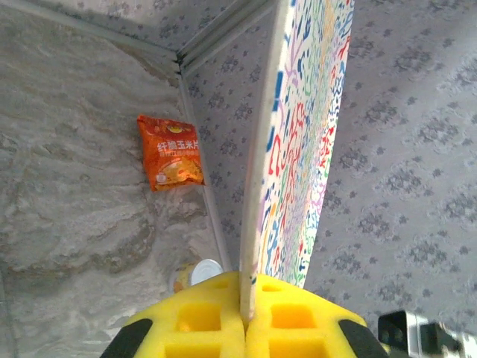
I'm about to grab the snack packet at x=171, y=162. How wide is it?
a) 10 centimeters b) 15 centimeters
a
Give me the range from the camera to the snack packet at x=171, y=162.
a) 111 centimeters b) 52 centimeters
b
